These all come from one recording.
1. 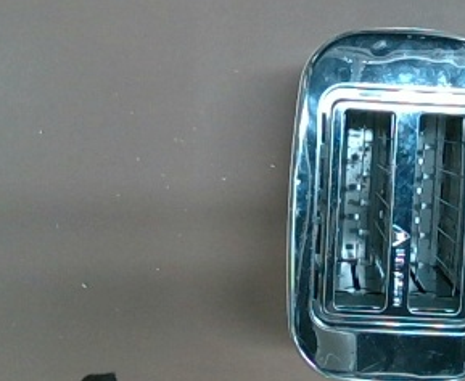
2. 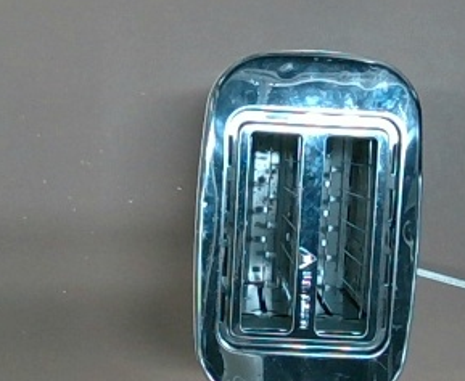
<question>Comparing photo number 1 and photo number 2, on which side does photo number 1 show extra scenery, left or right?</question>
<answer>left</answer>
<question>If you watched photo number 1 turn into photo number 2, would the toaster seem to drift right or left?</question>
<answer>left</answer>
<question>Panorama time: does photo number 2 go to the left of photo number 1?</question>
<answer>no</answer>
